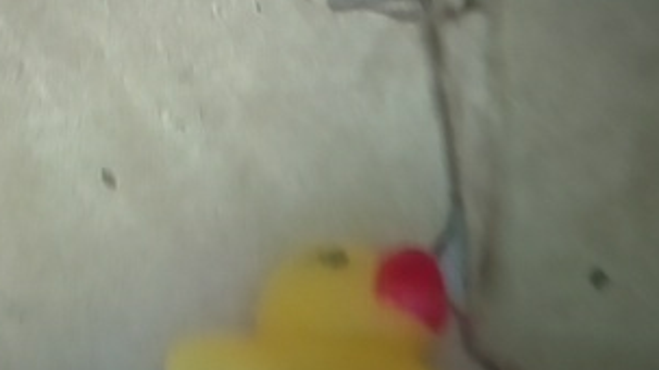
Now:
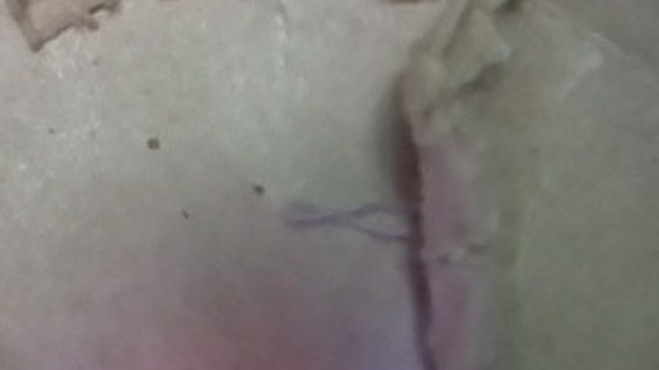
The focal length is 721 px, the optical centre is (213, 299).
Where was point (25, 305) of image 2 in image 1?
[146, 74]
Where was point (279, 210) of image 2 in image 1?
[325, 0]
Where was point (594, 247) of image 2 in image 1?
[559, 20]
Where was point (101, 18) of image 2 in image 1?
out of view
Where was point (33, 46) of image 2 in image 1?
out of view
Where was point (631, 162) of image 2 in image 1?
out of view
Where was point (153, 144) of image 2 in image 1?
out of view
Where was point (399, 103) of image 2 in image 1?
out of view
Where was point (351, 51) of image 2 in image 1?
out of view
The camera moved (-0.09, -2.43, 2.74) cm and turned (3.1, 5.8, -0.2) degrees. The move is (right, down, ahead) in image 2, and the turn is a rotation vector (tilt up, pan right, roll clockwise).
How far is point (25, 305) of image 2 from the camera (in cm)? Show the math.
In image 1: (146, 74)
Lens distortion: small
With the camera's turn undone = (146, 74) rotated by (-3.1, -5.8, 0.2) degrees = (74, 113)
Shift in y = 113 − 305 = -192 px
Pixels from centre = 113 − 299 = -186 px
Depth = (focal length × move down − pixels from centre × move ahead) / shift = (721 × (-2.43) − (-186) × 2.74) / (-192) = (-1752.03 − (-509.64)) / (-192) = -1242.39 / (-192) = 6.5 cm
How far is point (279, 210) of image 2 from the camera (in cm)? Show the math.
In image 1: (325, 0)
Lens distortion: small
With the camera's turn undone = (325, 0) rotated by (-3.1, -5.8, 0.2) degrees = (251, 48)
Shift in y = 48 − 210 = -162 px
Pixels from centre = 48 − 299 = -251 px
Depth = (focal length × move down − pixels from centre × move ahead) / shift = (721 × (-2.43) − (-251) × 2.74) / (-162) = (-1752.03 − (-687.74)) / (-162) = -1064.29 / (-162) = 6.6 cm
